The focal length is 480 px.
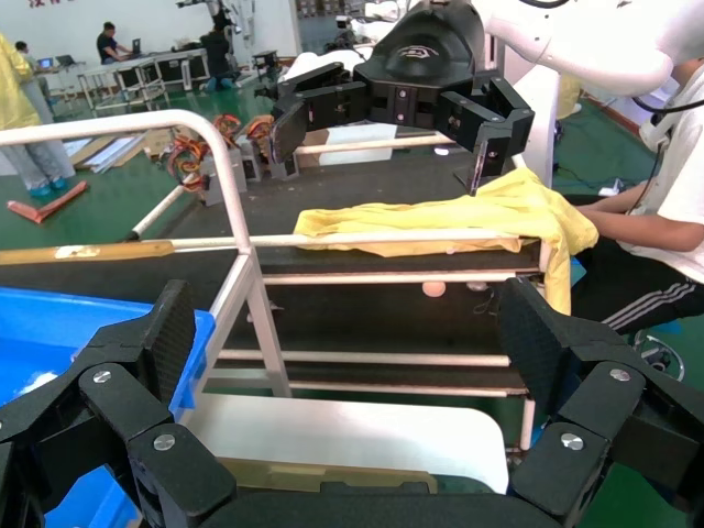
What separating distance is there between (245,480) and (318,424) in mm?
152

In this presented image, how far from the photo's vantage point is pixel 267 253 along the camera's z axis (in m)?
1.22

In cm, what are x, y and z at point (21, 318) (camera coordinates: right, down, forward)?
(-41.9, 6.9, 57.2)

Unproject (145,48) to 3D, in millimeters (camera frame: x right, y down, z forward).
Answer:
(-2458, -2560, 5524)

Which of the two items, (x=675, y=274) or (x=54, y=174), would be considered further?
(x=54, y=174)

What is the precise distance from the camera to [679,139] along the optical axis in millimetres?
1112

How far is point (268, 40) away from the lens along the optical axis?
220.61 inches

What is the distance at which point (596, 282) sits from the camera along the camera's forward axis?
1.40 m

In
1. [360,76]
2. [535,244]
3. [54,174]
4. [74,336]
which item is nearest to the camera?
[360,76]

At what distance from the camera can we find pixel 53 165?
3.58 meters

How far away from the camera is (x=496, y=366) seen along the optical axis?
138.4 centimetres

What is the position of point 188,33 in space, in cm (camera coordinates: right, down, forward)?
(-191.9, -270.0, 548.0)

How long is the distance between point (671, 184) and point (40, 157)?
395.3cm

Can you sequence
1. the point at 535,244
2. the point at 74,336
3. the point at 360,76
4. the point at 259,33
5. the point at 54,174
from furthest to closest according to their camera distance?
the point at 259,33, the point at 54,174, the point at 535,244, the point at 74,336, the point at 360,76

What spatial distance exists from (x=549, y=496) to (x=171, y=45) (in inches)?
253.14

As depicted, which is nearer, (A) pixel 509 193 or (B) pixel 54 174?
(A) pixel 509 193

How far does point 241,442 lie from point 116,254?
391 millimetres

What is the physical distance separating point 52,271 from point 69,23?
19.833ft

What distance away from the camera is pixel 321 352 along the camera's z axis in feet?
4.66

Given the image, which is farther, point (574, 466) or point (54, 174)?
point (54, 174)

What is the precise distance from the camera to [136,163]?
4.09 metres

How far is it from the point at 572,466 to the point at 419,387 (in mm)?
1323

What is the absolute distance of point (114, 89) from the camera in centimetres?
539.1
